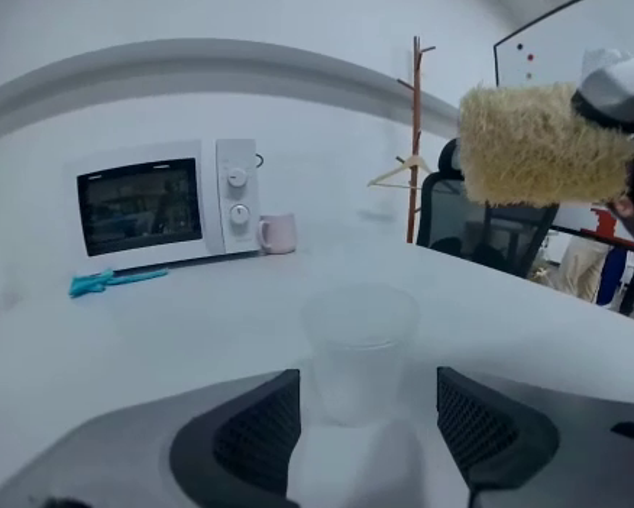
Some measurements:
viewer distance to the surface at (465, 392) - 5 centimetres
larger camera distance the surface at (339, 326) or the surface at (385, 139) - the surface at (385, 139)
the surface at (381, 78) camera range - 86 centimetres
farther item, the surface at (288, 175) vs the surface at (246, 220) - the surface at (288, 175)
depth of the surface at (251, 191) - 46 centimetres
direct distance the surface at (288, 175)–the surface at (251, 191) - 53 centimetres
